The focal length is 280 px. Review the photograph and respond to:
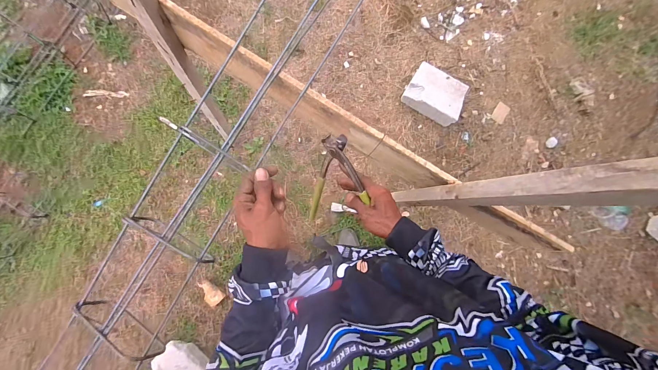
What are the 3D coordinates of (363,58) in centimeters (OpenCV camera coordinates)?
(17.7, -65.0, 145.8)

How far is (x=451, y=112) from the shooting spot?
134.8 centimetres

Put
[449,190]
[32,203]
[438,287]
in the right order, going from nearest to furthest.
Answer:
[438,287]
[449,190]
[32,203]

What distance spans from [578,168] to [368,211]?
0.264 meters

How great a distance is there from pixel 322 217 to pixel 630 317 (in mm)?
1537

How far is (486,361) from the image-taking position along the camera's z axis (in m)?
0.208

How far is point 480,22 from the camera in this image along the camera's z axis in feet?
4.999

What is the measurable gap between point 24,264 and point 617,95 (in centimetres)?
300.7

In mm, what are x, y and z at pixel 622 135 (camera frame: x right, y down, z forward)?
(1541, -259, 1486)

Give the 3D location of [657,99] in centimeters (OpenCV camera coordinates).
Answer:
(172.7, -44.7, 148.8)

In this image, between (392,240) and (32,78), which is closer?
(392,240)

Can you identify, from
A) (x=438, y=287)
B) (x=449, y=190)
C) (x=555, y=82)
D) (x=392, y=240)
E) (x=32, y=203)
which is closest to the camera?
(x=438, y=287)

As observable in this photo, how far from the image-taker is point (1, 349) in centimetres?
121.4

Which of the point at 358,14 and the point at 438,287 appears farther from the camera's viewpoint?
the point at 358,14

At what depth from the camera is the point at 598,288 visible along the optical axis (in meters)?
1.377

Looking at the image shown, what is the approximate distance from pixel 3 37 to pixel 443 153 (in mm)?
2087

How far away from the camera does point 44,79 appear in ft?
4.219

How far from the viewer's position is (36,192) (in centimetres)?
127.4

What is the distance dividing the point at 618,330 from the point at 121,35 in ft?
9.056

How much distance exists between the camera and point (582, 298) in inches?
54.28

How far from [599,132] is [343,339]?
1.898 meters

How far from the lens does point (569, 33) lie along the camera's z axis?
4.920 feet

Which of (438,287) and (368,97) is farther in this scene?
(368,97)
